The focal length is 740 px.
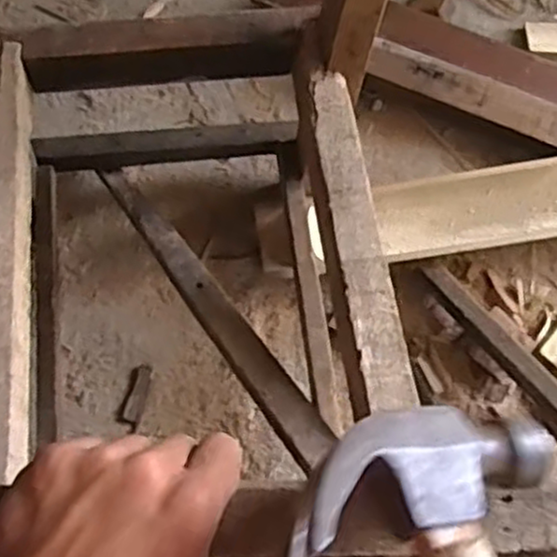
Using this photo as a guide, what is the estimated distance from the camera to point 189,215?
89.5cm

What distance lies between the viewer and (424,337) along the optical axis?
2.838 ft

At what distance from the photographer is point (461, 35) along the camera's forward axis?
1.01 m

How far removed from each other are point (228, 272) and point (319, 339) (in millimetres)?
171

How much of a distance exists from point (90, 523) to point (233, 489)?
0.213ft

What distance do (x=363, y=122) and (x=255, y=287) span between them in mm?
273

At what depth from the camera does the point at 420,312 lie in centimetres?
87.3

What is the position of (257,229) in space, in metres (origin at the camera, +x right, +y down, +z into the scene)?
(-0.026, -0.060, 0.878)

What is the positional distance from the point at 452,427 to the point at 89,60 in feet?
1.53

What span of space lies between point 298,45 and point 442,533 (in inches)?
19.01

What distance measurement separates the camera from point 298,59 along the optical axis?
2.208 feet

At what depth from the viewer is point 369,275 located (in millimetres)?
575

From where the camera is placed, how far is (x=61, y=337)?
0.83 metres

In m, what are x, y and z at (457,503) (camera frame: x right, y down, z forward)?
(0.070, 0.087, 0.310)

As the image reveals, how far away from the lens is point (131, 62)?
0.65 m

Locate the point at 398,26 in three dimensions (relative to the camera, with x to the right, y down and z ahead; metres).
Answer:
(0.165, -0.348, 0.998)

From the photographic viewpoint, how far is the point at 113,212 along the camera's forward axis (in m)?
0.89

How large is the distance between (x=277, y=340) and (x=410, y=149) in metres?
0.31
